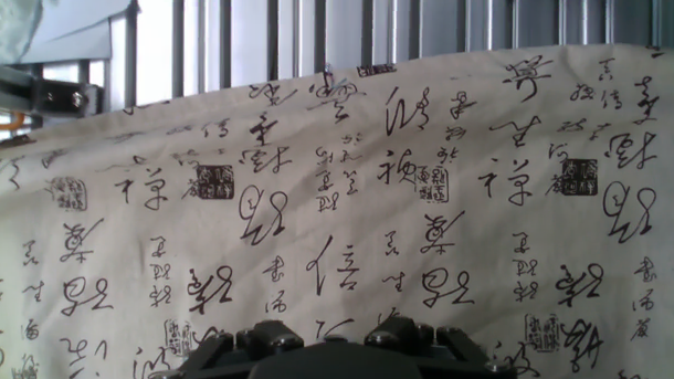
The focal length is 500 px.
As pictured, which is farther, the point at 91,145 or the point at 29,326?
the point at 29,326

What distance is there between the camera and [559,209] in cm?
41.0

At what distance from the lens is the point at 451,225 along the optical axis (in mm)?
411

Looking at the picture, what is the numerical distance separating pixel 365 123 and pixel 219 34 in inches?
6.00

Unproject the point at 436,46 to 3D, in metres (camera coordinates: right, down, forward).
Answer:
(0.084, -0.119, 0.417)

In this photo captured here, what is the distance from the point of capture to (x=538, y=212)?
0.410m

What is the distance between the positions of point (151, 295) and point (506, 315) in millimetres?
293

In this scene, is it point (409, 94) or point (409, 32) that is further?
point (409, 32)

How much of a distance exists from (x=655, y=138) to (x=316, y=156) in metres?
0.279

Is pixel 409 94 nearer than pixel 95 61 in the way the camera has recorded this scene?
Yes

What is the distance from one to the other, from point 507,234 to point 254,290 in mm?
214

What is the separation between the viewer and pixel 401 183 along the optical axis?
0.413 metres

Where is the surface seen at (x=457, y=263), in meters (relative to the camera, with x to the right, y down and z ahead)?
(0.100, 0.061, 0.411)

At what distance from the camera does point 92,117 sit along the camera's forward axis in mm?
412

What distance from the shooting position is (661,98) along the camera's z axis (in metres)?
0.396

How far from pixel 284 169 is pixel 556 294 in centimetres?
24.5

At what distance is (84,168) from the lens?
1.209 feet

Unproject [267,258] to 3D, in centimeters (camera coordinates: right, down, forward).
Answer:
(-5.7, 5.7, 41.4)

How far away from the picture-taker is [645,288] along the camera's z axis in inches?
16.10

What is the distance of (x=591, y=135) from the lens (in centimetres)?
40.5

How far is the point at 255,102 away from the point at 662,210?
1.130 ft
